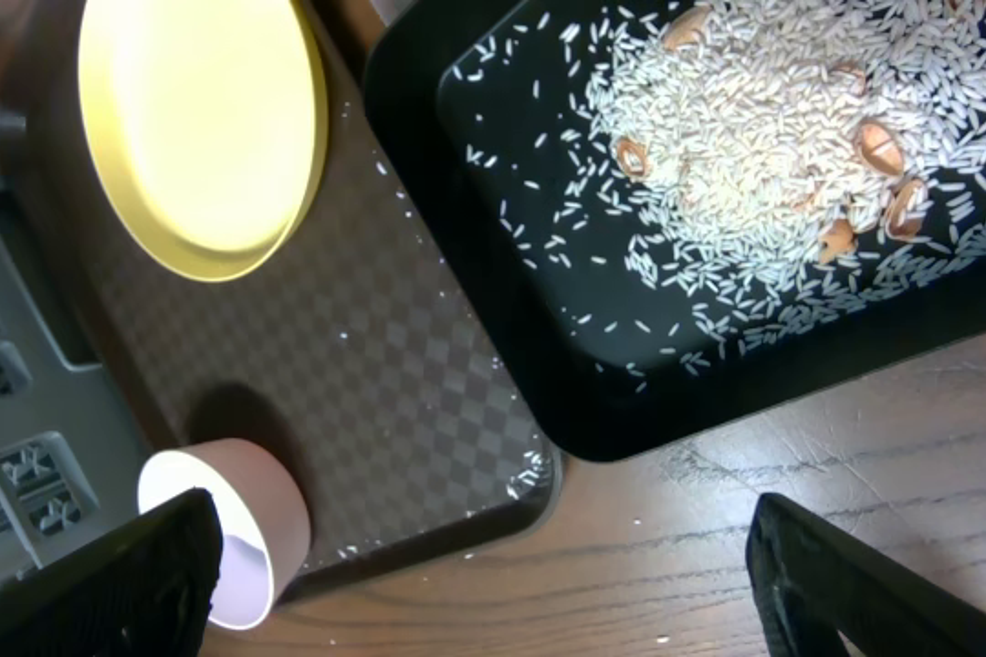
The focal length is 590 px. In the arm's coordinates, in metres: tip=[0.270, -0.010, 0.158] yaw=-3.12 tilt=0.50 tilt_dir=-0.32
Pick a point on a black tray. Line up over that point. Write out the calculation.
Black tray: at (605, 422)
Spot straight below the gripper: (670, 317)
Gap right in the picture ≈ -0.021 m
Gap up in the picture ≈ -0.046 m
Picture right, in the arm's axes = (cos(yaw), sin(yaw)) = (cos(-3.12), sin(-3.12)) = (-1.000, -0.022)
Picture up, in the arm's axes = (-sin(yaw), cos(yaw)) = (0.022, -1.000)
Move = gap right × picture right + gap up × picture up = -0.021 × (-1.000, -0.022) + (-0.046) × (0.022, -1.000) = (0.020, 0.046) m
Target = tip + move = (0.270, -0.010) + (0.020, 0.046) = (0.290, 0.036) m
Distance to move = √(0.020² + 0.046²) = 0.050 m
Lined up before moving (within 0.02 m)? 0.050 ≥ 0.02, so no
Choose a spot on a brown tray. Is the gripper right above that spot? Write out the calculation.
Brown tray: at (322, 358)
Spot straight below the gripper: (670, 317)
Gap right in the picture ≈ -0.187 m
Gap up in the picture ≈ -0.047 m
Picture right, in the arm's axes = (cos(yaw), sin(yaw)) = (cos(-3.12), sin(-3.12)) = (-1.000, -0.022)
Picture up, in the arm's axes = (-sin(yaw), cos(yaw)) = (0.022, -1.000)
Move = gap right × picture right + gap up × picture up = -0.187 × (-1.000, -0.022) + (-0.047) × (0.022, -1.000) = (0.186, 0.051) m
Target = tip + move = (0.270, -0.010) + (0.186, 0.051) = (0.456, 0.041) m
Distance to move = √(0.186² + 0.051²) = 0.193 m
Lined up (within 0.02 m)? 0.193 ≥ 0.02, so no
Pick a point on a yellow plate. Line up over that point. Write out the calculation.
Yellow plate: at (203, 93)
Spot straight below the gripper: (670, 317)
Gap right in the picture ≈ -0.257 m
Gap up in the picture ≈ 0.097 m
Picture right, in the arm's axes = (cos(yaw), sin(yaw)) = (cos(-3.12), sin(-3.12)) = (-1.000, -0.022)
Picture up, in the arm's axes = (-sin(yaw), cos(yaw)) = (0.022, -1.000)
Move = gap right × picture right + gap up × picture up = -0.257 × (-1.000, -0.022) + 0.097 × (0.022, -1.000) = (0.259, -0.091) m
Target = tip + move = (0.270, -0.010) + (0.259, -0.091) = (0.529, -0.101) m
Distance to move = √(0.259² + (-0.091)²) = 0.275 m
Lined up before moving (within 0.02 m)? 0.275 ≥ 0.02, so no
